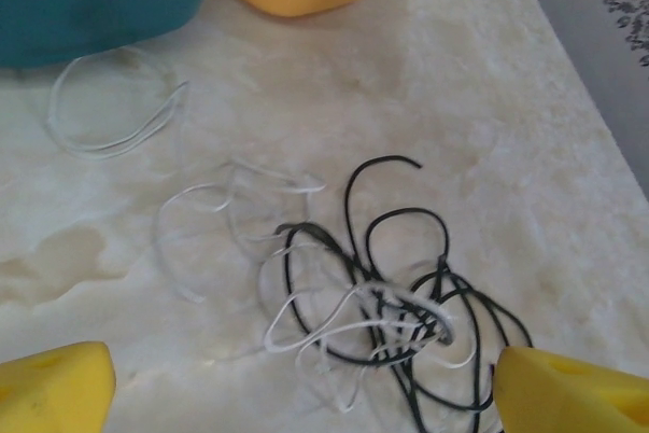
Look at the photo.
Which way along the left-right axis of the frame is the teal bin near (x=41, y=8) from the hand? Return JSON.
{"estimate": "left"}

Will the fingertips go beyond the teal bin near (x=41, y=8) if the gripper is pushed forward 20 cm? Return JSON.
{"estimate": true}

